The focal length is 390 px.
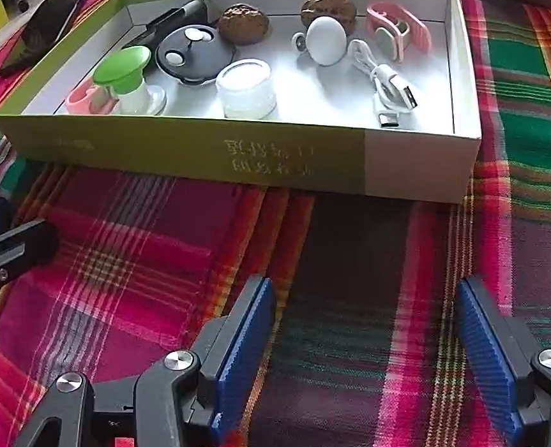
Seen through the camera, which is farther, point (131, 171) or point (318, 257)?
point (131, 171)

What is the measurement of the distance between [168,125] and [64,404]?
102mm

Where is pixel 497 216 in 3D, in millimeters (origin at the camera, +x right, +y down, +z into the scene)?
(82, -1, 130)

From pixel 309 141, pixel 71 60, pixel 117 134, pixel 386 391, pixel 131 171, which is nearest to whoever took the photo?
pixel 386 391

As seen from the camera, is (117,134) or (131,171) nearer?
(117,134)

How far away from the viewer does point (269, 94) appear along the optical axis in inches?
6.93

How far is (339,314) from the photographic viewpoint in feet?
0.408

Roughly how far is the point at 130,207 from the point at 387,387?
0.126m

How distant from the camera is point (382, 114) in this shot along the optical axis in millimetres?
165

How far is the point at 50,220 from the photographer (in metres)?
0.173

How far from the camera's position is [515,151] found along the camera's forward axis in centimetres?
14.4

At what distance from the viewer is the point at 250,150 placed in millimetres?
140

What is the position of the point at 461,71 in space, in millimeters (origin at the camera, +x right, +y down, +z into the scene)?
(76, -64, 142)

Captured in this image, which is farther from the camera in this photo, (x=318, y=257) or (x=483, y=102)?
(x=483, y=102)

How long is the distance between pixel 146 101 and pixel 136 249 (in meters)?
0.083

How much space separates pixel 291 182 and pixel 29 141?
0.491ft

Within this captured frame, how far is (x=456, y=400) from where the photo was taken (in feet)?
0.328

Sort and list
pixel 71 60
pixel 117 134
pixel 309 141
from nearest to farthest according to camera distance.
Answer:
pixel 309 141 < pixel 117 134 < pixel 71 60

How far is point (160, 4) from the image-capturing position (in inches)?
9.82

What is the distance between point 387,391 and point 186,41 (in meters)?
0.192

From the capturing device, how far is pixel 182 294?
0.139 meters

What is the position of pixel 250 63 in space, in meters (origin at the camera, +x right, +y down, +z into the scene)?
(-0.014, -0.076, 0.178)
